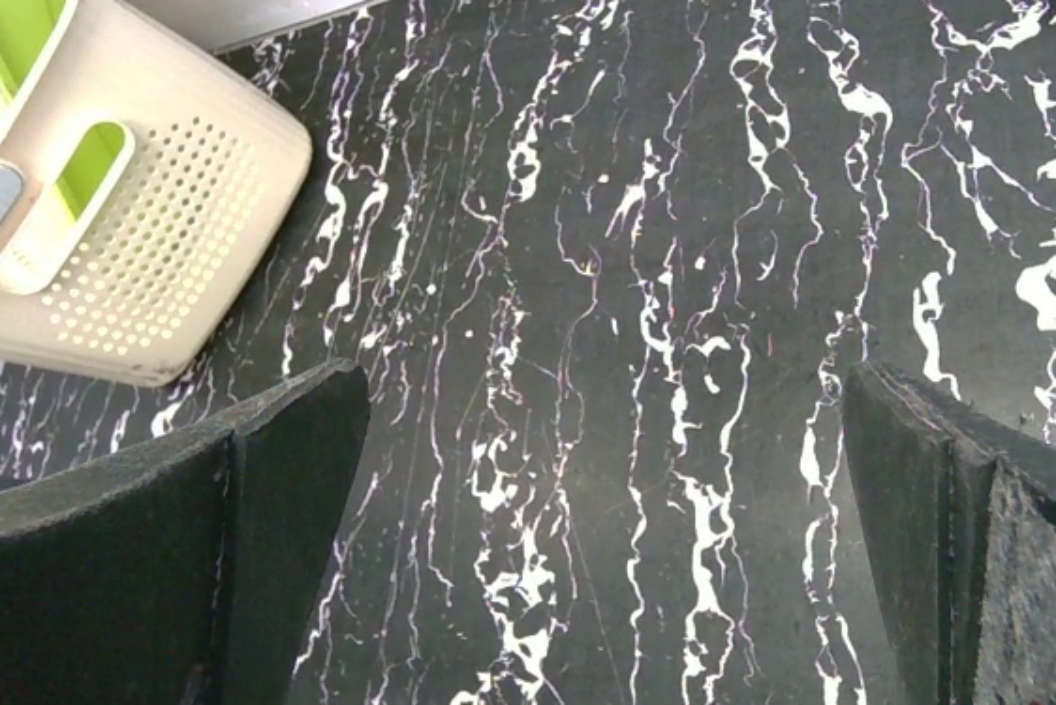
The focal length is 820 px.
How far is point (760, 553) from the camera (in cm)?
38.0
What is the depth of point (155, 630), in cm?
8.2
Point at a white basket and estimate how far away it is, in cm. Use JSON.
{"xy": [100, 311], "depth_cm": 53.4}
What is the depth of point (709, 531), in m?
0.394
